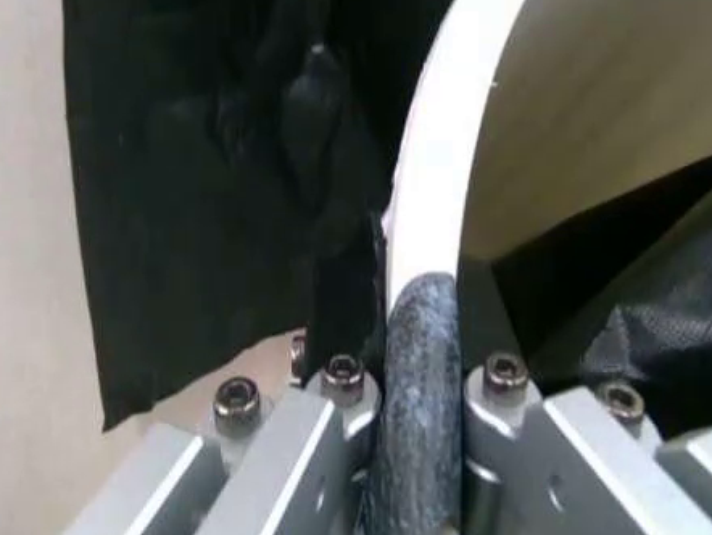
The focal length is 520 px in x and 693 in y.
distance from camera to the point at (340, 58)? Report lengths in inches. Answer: 12.1 in
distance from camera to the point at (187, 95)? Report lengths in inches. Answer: 9.8 in
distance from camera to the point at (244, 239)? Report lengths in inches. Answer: 12.0 in
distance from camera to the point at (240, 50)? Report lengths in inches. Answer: 10.4 in
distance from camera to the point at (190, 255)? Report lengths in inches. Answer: 11.1 in
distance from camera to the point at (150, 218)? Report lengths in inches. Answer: 10.1 in
